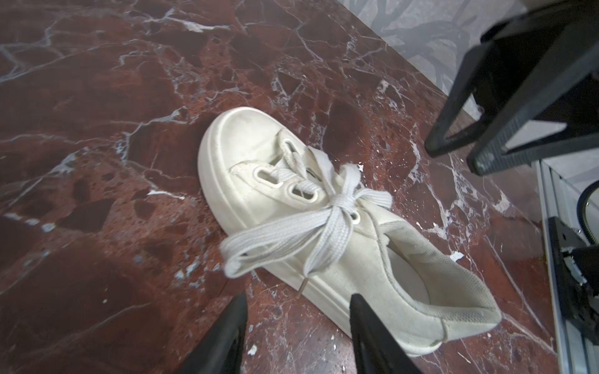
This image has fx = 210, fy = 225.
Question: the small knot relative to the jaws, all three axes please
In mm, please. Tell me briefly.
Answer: Travel 30 millimeters right, 17 millimeters up and 59 millimeters forward.

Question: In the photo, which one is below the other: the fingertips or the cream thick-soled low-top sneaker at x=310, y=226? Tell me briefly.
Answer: In the photo, the fingertips are below the cream thick-soled low-top sneaker at x=310, y=226.

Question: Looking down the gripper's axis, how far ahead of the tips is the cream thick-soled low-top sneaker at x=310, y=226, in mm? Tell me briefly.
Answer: 38 millimeters.

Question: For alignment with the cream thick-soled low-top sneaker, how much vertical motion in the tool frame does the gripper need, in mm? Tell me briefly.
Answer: You need 13 millimeters up.

